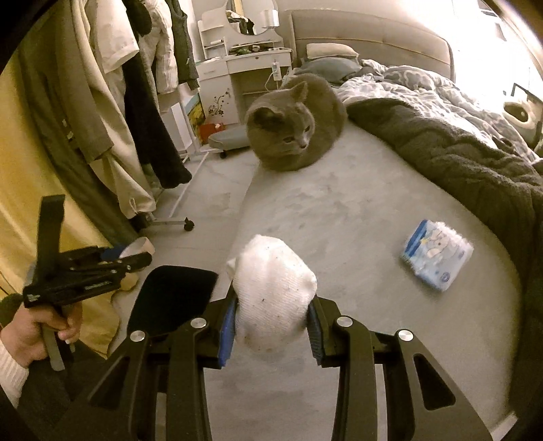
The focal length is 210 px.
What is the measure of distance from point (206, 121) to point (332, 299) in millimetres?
1797

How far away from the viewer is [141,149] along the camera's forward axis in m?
0.554

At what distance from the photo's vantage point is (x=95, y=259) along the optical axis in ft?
0.671

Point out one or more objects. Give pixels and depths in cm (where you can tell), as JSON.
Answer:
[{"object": "balled white sock", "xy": [273, 292], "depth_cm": 10.0}, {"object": "bed", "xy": [339, 210], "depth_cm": 27.5}, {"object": "wheeled clothes rack", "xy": [188, 224], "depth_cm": 89.8}, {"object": "dark blanket", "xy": [458, 156]}, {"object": "white dresser", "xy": [244, 68], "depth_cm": 122.4}, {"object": "grey cat", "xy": [292, 126], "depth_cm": 27.9}]

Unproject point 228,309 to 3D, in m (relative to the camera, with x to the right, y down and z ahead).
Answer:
(-0.019, 0.036, 0.086)

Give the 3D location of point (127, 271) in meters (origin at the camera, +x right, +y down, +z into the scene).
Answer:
(-0.166, 0.050, 0.197)

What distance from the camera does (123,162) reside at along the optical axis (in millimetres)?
493

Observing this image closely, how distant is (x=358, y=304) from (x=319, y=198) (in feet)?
0.544

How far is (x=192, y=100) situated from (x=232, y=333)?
1750 millimetres

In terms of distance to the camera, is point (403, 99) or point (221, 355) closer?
point (221, 355)

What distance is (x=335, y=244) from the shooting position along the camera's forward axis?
0.783 feet

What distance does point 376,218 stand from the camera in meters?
0.257

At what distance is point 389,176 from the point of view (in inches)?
12.51

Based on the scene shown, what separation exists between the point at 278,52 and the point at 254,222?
152.4 cm

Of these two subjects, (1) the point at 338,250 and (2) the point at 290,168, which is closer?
(1) the point at 338,250

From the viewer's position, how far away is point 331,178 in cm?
33.1

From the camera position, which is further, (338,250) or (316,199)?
(316,199)

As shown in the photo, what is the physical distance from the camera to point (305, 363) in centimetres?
15.4
